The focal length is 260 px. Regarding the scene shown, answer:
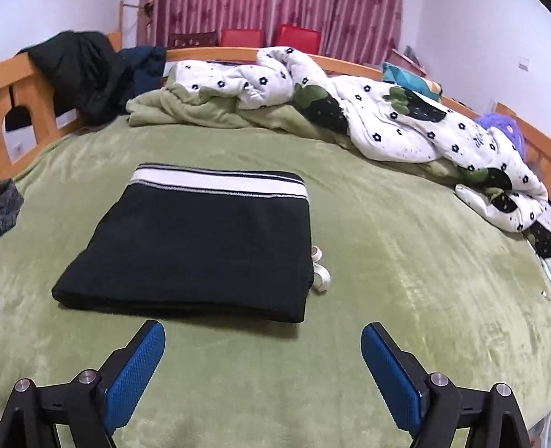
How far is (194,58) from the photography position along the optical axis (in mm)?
911

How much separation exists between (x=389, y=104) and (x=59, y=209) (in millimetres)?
943

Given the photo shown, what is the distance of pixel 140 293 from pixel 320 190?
1.328ft

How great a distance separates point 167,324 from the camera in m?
0.267

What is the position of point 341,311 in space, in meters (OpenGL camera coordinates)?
(0.086, -0.111, -0.316)

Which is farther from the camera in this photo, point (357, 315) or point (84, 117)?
point (84, 117)

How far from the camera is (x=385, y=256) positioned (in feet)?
1.350

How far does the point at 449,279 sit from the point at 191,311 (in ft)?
1.401

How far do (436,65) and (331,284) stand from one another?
2.359 metres

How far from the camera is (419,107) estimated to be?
0.689 m

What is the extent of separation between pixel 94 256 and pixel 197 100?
2.094 feet

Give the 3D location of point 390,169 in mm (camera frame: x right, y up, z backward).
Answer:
(341, 169, -709)

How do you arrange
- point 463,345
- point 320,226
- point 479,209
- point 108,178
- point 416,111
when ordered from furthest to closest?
1. point 416,111
2. point 479,209
3. point 108,178
4. point 320,226
5. point 463,345

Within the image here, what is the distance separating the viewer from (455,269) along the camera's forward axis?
0.406m

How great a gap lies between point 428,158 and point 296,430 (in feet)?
2.575

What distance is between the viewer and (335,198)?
52.3 centimetres

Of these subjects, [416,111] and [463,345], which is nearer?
[463,345]

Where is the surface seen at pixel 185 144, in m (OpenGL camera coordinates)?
(-0.241, 0.222, -0.657)

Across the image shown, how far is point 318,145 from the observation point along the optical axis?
743mm

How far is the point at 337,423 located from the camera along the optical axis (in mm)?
201

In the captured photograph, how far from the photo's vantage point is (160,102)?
0.766 m

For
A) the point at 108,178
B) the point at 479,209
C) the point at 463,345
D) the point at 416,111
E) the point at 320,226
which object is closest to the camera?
the point at 463,345

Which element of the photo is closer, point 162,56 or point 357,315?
point 357,315
